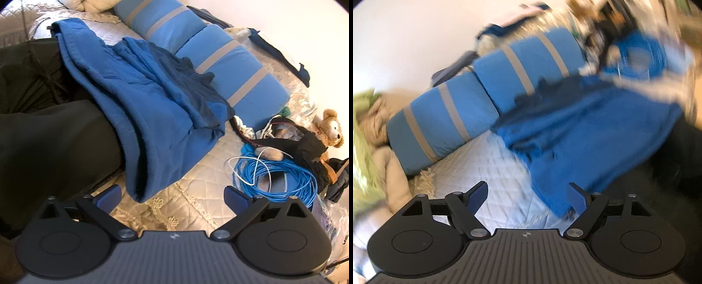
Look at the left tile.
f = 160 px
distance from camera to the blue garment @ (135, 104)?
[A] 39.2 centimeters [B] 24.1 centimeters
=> B
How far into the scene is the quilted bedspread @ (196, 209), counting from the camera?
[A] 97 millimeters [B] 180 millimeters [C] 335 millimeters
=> C
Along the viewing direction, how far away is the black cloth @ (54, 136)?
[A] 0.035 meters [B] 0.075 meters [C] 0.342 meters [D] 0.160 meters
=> D
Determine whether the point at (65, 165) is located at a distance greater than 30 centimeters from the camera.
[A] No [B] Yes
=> A
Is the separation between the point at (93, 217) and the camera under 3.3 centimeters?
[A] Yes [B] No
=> B
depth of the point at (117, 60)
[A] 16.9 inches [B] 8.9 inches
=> A
